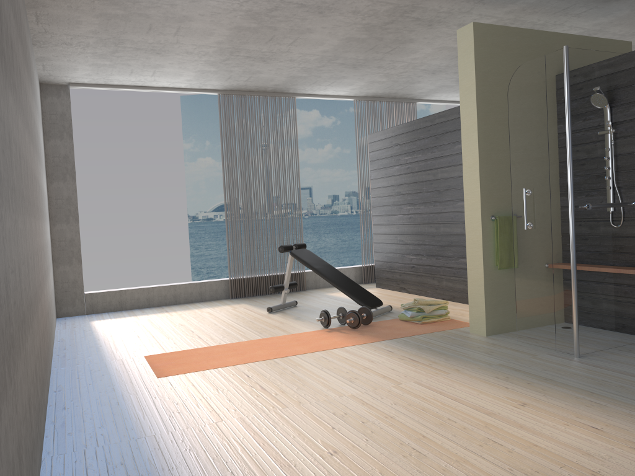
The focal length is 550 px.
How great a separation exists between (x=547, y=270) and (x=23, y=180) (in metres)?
3.31

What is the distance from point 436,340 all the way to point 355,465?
2.26 m

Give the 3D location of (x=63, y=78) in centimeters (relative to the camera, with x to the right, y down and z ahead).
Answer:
(-289, -182, 625)

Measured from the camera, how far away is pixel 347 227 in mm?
36938

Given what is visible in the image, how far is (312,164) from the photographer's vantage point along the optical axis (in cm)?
3695

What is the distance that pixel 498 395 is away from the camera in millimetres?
3036

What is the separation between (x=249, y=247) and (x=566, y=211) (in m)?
4.57

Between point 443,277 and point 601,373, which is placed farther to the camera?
point 443,277

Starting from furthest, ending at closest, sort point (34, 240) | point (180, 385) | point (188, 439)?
point (180, 385), point (34, 240), point (188, 439)

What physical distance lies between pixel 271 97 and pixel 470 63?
12.1 ft

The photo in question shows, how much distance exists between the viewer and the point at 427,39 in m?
5.54

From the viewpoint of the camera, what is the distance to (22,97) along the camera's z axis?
2971 millimetres

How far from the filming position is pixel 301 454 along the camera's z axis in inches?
95.3

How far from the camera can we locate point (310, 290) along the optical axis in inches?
305

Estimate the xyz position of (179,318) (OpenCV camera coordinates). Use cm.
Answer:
(-152, 89, 605)

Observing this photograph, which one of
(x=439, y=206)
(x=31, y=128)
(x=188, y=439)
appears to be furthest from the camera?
(x=439, y=206)

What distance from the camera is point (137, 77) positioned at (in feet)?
20.9

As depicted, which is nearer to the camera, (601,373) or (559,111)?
(601,373)

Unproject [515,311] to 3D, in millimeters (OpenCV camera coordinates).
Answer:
(1647, 611, 4572)

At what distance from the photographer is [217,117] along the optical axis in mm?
37422

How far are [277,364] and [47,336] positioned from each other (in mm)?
1651

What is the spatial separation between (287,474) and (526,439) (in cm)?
108

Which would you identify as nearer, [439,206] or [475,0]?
[475,0]
